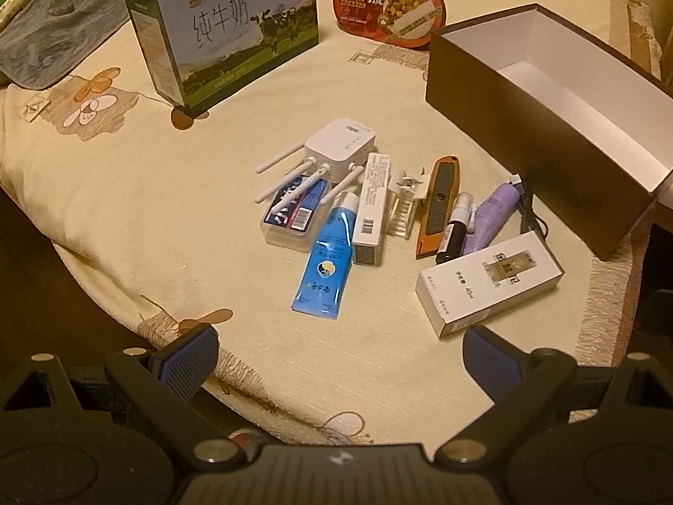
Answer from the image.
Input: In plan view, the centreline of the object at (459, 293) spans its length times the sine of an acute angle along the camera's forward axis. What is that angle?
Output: 19 degrees.
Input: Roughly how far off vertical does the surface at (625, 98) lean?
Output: 1 degree.
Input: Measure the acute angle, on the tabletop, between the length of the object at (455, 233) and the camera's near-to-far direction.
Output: 26 degrees.
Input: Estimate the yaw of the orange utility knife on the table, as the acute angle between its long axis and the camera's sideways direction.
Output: 69 degrees.
